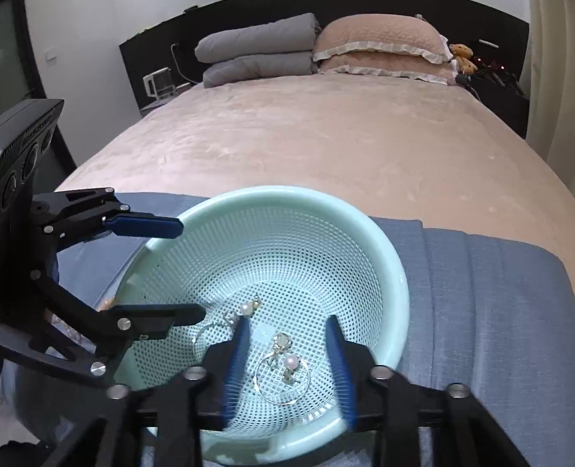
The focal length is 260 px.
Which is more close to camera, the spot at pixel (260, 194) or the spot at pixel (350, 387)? The spot at pixel (350, 387).
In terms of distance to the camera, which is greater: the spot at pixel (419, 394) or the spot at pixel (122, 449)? The spot at pixel (419, 394).
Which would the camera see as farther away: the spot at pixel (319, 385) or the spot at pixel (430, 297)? The spot at pixel (430, 297).
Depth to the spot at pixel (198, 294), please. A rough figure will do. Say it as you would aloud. Nine inches.
